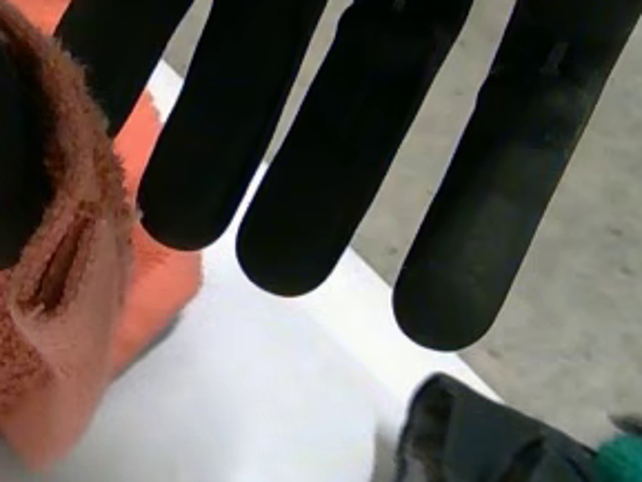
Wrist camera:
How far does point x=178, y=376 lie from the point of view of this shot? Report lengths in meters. 0.283 m
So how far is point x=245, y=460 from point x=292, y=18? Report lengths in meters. 0.174 m
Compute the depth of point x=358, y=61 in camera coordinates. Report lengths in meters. 0.135 m
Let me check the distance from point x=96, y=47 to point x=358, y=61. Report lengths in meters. 0.039 m
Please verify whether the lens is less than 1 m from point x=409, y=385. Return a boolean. true
